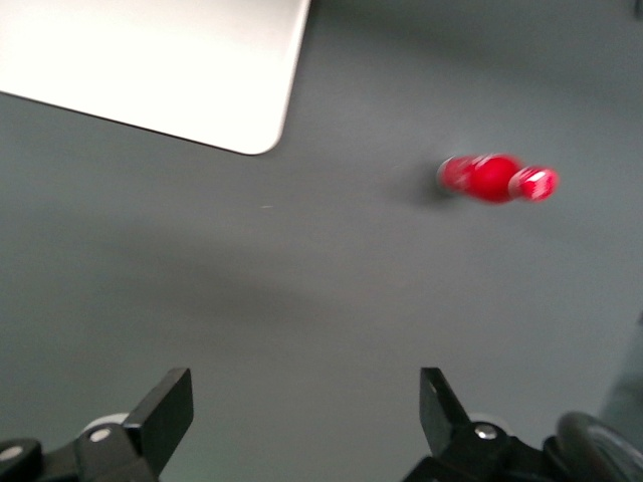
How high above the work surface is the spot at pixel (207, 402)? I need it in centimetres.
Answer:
Roughly 0.0 centimetres.
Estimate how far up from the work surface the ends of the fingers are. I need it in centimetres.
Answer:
Roughly 34.5 centimetres.
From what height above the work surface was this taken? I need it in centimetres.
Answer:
Roughly 48.8 centimetres.
